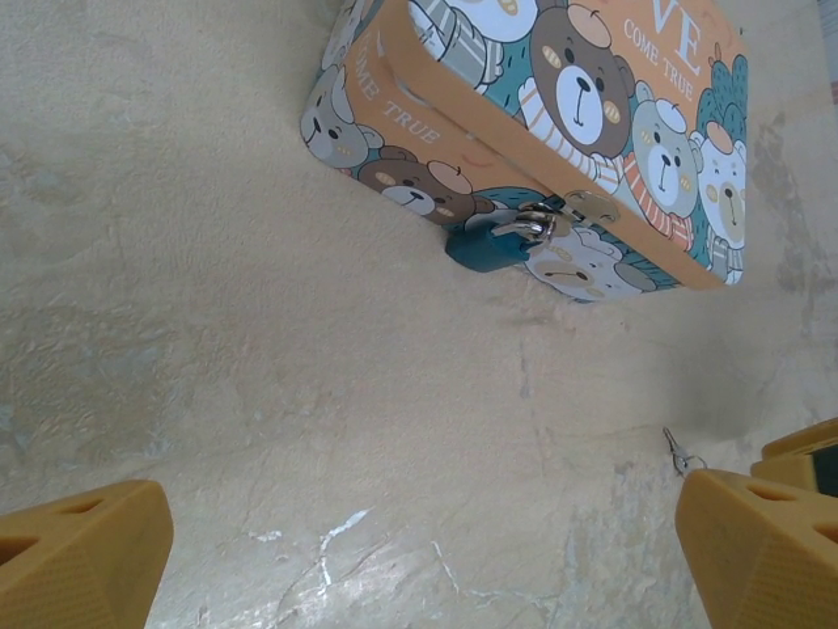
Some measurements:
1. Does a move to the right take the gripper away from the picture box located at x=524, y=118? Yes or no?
no
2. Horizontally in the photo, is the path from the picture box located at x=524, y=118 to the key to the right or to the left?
right
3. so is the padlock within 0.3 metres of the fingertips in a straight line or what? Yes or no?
yes
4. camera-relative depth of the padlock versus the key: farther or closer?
closer
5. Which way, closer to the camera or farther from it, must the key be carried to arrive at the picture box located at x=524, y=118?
closer
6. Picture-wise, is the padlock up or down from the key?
up
